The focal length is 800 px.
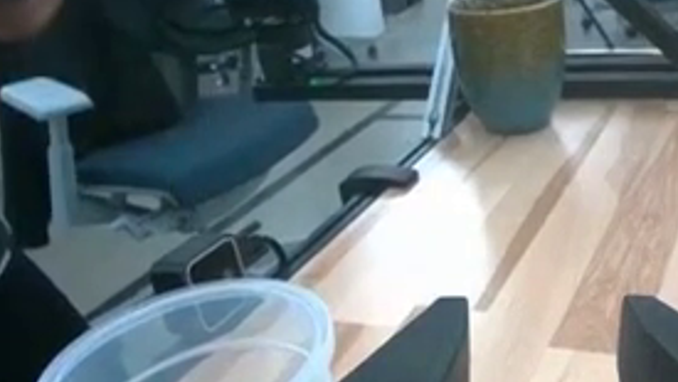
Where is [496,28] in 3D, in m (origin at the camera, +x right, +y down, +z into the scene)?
(0.131, -0.135, 0.651)

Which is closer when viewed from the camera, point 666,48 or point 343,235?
point 343,235

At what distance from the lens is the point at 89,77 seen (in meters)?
1.864

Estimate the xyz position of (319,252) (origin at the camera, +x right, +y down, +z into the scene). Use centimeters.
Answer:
(-1.1, 4.2, 55.7)

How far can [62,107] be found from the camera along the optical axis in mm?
1596

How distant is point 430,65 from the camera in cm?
88.6

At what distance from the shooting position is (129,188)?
184.3cm

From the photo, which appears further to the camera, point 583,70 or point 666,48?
point 583,70

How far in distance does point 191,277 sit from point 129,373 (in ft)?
0.396

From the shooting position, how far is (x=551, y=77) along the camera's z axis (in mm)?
678

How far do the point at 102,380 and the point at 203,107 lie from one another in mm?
1802

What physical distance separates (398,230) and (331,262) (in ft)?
0.183

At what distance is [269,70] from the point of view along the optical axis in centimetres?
94.5

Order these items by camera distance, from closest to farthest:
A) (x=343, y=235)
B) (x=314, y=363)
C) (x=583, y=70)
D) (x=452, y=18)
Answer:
(x=314, y=363) < (x=343, y=235) < (x=452, y=18) < (x=583, y=70)

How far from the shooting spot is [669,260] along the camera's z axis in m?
0.453

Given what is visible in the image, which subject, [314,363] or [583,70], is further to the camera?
[583,70]

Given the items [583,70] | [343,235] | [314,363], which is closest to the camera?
[314,363]

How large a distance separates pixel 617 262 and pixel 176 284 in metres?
0.255

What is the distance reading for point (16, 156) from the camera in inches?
73.83

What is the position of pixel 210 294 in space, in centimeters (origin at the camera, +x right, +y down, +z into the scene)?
(-5.1, 4.3, 34.5)

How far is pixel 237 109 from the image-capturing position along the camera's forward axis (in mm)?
2024

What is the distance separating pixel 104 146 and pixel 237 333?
1676mm

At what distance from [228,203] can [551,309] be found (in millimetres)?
1464
